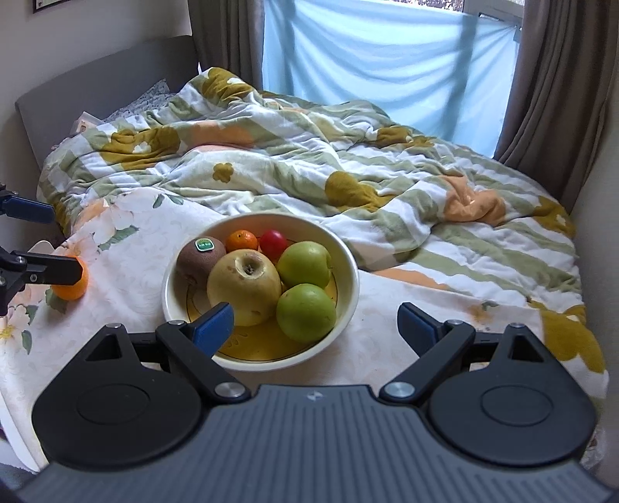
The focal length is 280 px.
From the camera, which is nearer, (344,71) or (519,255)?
(519,255)

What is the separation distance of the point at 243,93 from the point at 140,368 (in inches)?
42.59

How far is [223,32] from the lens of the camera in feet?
3.832

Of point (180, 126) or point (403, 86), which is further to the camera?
point (403, 86)

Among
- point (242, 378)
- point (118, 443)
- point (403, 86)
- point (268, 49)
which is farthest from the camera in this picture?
point (268, 49)

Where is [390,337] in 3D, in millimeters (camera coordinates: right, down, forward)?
(75, 97, 263)

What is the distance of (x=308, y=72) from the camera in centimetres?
136.7

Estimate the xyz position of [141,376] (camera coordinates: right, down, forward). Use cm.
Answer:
(-4.1, 3.3, 5.5)

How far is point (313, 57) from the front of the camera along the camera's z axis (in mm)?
1300

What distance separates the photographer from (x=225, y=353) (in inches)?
9.31

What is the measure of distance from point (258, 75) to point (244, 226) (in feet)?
4.410

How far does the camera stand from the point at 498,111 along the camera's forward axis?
104.8 centimetres

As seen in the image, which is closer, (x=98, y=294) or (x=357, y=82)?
(x=98, y=294)

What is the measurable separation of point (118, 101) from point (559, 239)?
5.953ft

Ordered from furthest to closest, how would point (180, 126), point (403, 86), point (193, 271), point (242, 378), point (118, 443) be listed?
point (403, 86) → point (180, 126) → point (193, 271) → point (242, 378) → point (118, 443)

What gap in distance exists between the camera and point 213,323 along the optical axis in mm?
106

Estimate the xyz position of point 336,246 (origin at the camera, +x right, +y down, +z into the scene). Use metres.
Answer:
(0.025, 0.009, 0.309)

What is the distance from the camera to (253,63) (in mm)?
1287

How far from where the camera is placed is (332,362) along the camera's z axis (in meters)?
0.244

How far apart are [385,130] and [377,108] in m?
0.258

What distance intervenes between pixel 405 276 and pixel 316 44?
1306 mm

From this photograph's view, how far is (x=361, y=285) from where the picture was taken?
1.044ft

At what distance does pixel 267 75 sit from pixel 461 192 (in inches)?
49.30
